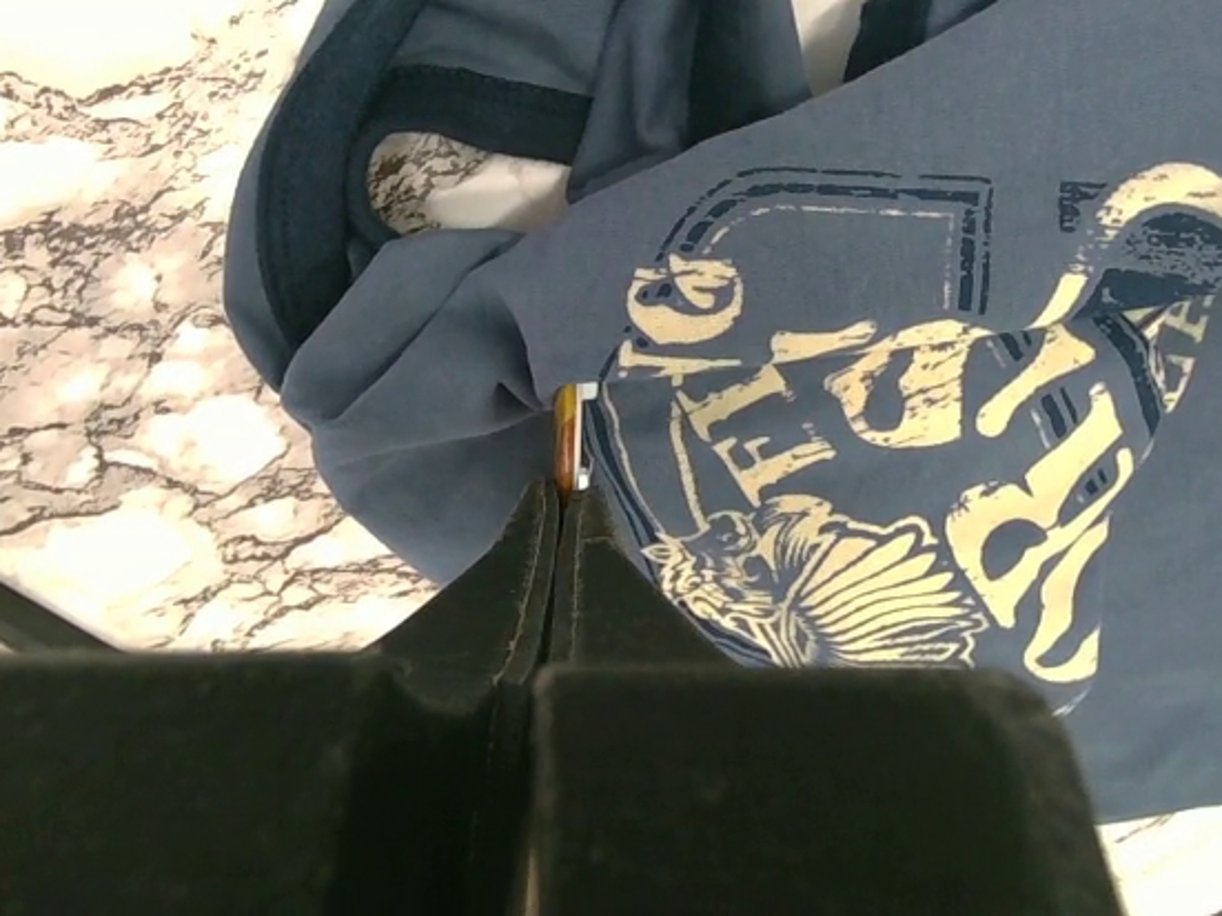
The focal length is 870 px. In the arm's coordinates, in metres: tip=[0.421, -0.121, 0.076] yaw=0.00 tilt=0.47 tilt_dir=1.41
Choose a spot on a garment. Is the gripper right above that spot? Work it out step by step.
Garment: pixel (892, 322)
Where the gripper would land: (558, 377)
Gap right in the image ~ 0.053 m
Gap up in the image ~ 0.031 m
Image right, in the arm's axes = (cos(yaw), sin(yaw)) = (cos(0.00), sin(0.00)) = (1.000, 0.000)
Image up, in the arm's axes = (-sin(yaw), cos(yaw)) = (0.000, 1.000)
Move = gap right * image right + gap up * image up = 0.053 * (1.000, 0.000) + 0.031 * (0.000, 1.000) = (0.053, 0.031) m
Target = tip + move = (0.421, -0.121) + (0.053, 0.031) = (0.474, -0.090) m
Distance to move = sqrt(0.053**2 + 0.031**2) = 0.061 m
Lined up (within 0.02 m)? 0.061 >= 0.02, so no
